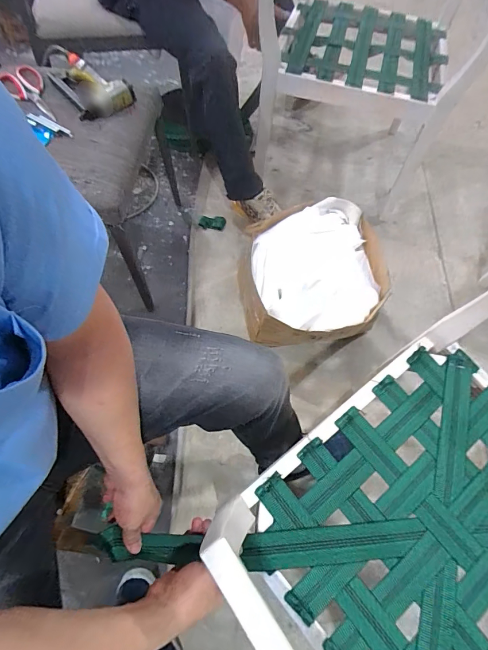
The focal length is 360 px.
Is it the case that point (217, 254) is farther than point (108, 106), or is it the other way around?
point (217, 254)

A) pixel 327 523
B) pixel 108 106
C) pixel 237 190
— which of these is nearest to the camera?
pixel 327 523

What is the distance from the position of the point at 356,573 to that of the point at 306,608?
0.275ft

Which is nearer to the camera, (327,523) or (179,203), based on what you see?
(327,523)

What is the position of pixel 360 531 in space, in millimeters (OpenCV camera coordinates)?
(172, 306, 541)

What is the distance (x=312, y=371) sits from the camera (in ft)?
3.579

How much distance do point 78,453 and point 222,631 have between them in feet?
2.012

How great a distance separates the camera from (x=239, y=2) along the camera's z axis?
1.037 meters

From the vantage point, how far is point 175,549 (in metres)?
0.534

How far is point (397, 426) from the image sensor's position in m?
0.606

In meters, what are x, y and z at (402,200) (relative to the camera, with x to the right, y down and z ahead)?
(0.613, -0.482, 1.405)

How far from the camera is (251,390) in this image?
55.2 centimetres

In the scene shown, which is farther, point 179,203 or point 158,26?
point 179,203

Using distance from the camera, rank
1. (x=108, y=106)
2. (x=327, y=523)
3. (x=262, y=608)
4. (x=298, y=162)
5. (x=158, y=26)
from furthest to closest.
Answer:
(x=298, y=162)
(x=158, y=26)
(x=108, y=106)
(x=327, y=523)
(x=262, y=608)

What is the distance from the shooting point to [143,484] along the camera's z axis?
501 mm

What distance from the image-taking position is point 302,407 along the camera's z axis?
103.6 centimetres

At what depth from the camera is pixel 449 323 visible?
640 millimetres

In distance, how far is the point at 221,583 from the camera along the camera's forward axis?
35.1 cm

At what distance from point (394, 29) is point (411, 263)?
2.475 feet

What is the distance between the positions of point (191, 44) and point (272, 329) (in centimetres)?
83.7

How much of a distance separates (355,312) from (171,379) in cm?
56.3

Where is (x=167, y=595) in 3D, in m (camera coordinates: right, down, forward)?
(-0.094, 0.333, 0.448)

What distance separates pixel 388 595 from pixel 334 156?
4.737 feet
